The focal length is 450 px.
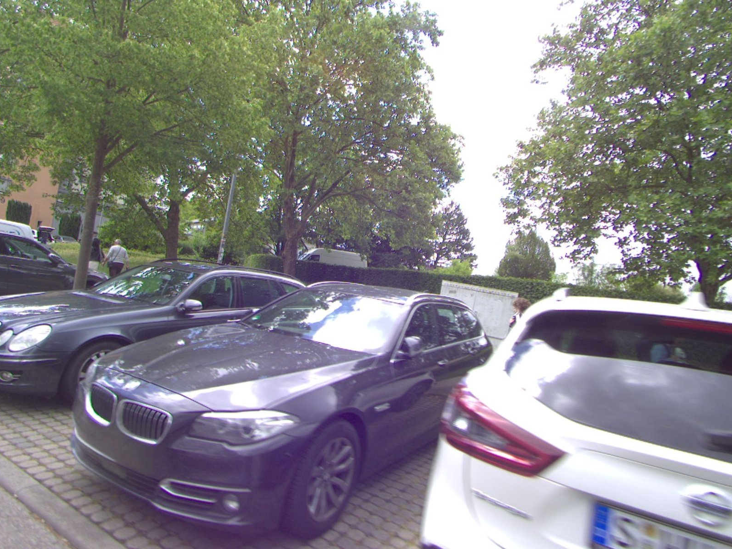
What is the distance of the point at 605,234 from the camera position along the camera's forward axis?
14.8m

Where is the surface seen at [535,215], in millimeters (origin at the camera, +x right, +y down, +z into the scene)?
(5600, -1863, 14982)

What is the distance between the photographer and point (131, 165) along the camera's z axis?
29.4 feet

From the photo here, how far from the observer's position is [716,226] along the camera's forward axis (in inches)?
390

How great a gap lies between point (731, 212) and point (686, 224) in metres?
1.69

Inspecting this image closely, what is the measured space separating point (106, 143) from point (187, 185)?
2.23m

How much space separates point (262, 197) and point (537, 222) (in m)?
25.3

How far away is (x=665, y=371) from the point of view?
1.47 m

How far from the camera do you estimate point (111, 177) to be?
9.40m

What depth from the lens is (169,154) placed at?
23.9ft

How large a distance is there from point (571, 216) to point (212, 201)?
26.2 meters

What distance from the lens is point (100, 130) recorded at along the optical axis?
24.1ft

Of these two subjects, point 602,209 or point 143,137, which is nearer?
point 143,137

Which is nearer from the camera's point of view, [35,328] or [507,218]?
[35,328]

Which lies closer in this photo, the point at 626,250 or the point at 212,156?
the point at 212,156

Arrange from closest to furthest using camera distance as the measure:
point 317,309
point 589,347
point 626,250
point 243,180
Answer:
point 589,347 < point 317,309 < point 626,250 < point 243,180

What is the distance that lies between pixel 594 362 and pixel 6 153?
92.3ft

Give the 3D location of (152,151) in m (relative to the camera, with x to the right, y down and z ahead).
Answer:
(-3.27, -1.80, 6.94)

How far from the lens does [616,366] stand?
1609mm

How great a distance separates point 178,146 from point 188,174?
30.6 inches

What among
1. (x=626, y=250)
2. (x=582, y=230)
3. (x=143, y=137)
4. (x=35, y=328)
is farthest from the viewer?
(x=626, y=250)

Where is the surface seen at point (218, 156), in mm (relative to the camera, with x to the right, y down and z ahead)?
(-2569, -1981, 7939)

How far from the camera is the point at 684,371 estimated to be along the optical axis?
150 cm
